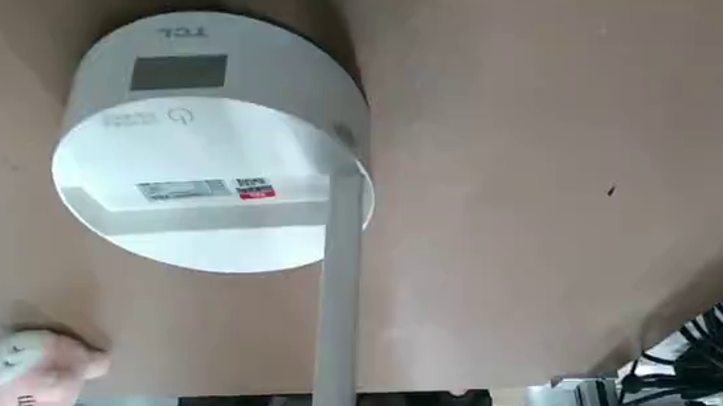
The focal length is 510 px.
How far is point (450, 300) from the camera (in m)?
0.39
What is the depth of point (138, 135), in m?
0.16
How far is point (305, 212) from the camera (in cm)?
21.5
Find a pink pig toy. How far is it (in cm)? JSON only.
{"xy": [29, 381], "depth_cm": 39.6}
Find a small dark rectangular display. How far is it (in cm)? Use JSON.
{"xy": [162, 72], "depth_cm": 15.2}
